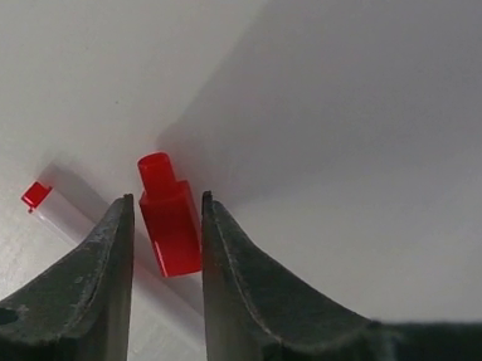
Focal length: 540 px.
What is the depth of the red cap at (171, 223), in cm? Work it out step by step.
Physical size ≈ 3.5 cm
Edge pixels: (152, 153), (186, 273)
Size in pixels = sqrt((186 - 152)^2 + (273 - 153)^2) = 125 px
Distance = focal length * physical size / size in pixels = 540 * 3.5 / 125 = 15.1 cm
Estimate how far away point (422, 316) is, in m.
0.161
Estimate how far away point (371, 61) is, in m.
0.137
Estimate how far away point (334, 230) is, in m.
0.154
